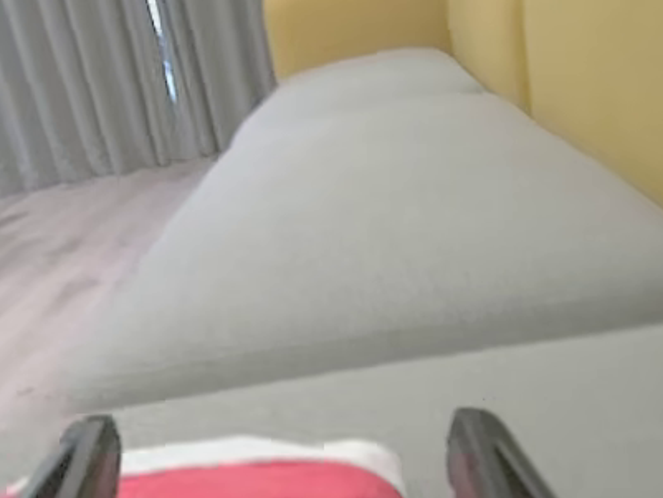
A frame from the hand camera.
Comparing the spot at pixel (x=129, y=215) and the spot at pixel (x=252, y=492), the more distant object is the spot at pixel (x=129, y=215).
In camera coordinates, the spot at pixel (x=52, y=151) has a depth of 3865 mm.
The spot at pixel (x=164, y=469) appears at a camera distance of 279 mm.
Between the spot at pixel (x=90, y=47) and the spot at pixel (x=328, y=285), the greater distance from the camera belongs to the spot at pixel (x=90, y=47).
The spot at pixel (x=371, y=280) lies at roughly 672 mm from the camera.
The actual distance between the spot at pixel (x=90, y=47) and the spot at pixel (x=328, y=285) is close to 3389 mm.
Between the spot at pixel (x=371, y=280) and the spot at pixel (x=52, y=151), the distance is 3500 mm.
